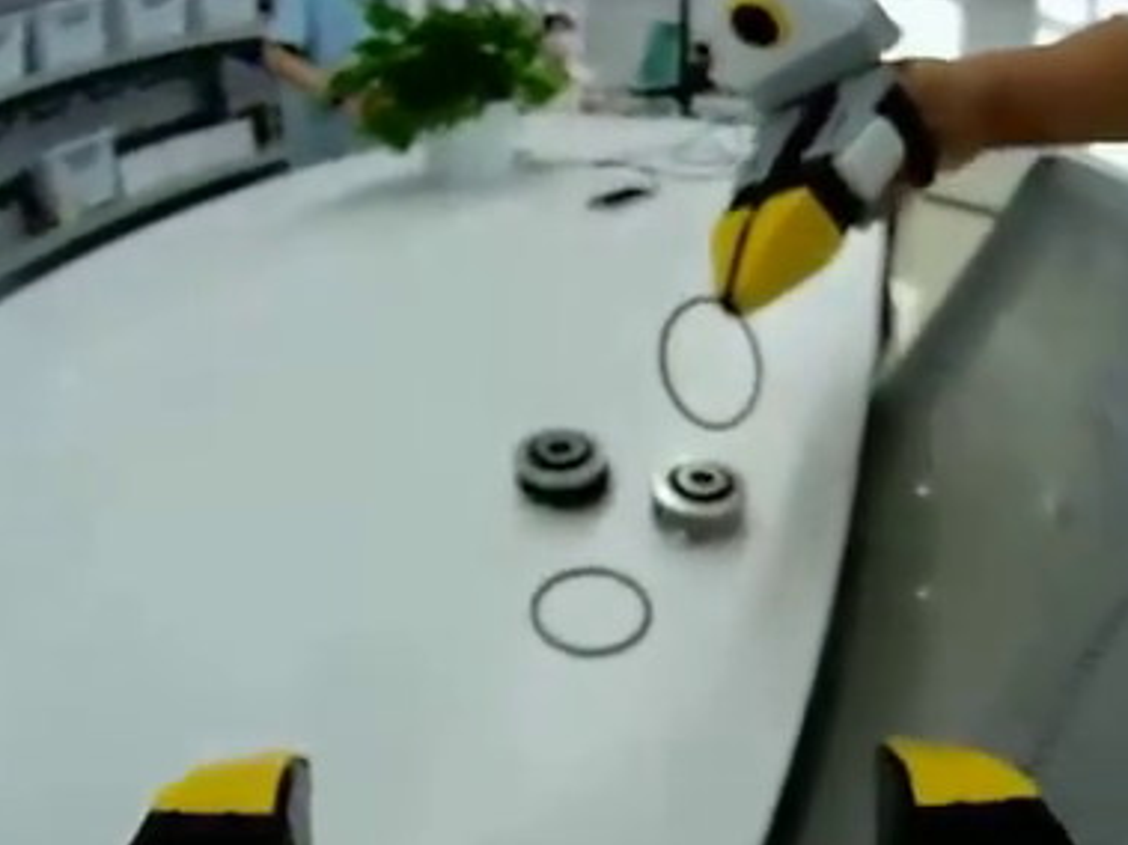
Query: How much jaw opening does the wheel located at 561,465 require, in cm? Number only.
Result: 4.0
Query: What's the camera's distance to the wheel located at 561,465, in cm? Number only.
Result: 27.5
